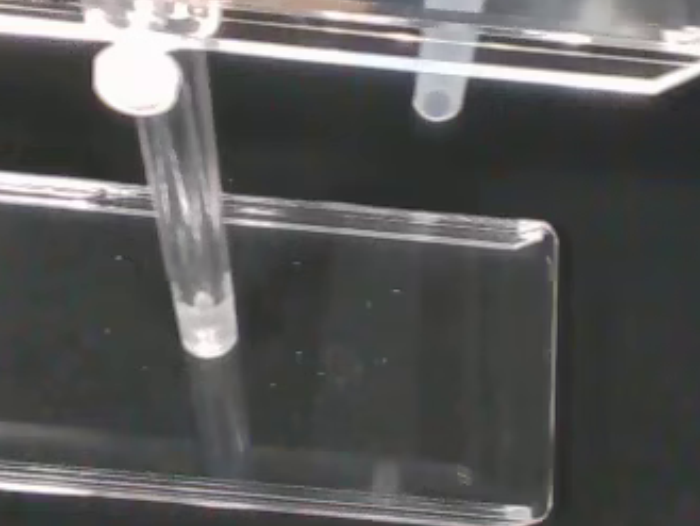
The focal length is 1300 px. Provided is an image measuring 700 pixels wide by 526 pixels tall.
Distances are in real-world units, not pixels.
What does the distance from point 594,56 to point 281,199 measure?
0.695 feet

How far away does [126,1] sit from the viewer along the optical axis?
0.662 feet

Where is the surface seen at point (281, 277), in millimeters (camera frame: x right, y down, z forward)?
(-20, 4, 384)

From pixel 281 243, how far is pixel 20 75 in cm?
10.3

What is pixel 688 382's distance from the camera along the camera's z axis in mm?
371

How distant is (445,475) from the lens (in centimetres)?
35.4

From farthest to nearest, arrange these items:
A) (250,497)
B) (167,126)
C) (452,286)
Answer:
(452,286) > (250,497) > (167,126)

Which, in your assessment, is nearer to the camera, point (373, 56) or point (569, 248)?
point (373, 56)

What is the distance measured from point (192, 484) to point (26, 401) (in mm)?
53

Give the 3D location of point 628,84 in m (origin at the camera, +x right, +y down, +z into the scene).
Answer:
(0.042, -0.027, 0.198)

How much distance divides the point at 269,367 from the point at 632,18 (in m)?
0.197

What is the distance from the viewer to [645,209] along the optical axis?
15.77 inches

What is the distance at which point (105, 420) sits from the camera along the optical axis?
359 millimetres

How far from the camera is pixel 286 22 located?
0.199 meters

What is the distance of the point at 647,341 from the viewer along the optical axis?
1.238ft

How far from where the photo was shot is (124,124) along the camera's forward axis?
0.411 meters

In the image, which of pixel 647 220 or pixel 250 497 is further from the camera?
pixel 647 220

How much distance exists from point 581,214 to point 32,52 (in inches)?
7.12

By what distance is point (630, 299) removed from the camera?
384 mm

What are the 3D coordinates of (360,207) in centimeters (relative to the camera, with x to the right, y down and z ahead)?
(0.3, -1.7, 39.7)

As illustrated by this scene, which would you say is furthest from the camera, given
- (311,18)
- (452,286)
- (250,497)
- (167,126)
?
(452,286)

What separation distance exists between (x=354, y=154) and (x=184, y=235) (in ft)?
0.360

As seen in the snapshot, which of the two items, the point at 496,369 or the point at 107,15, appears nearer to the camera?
the point at 107,15
